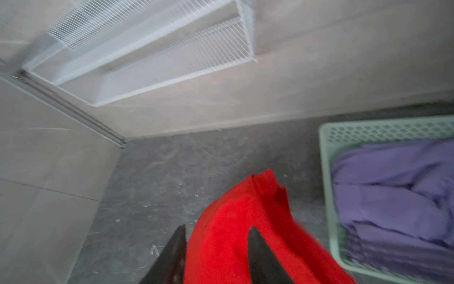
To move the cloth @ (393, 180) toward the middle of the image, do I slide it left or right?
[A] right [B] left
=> [B] left
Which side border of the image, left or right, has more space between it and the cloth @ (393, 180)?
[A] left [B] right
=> [A] left
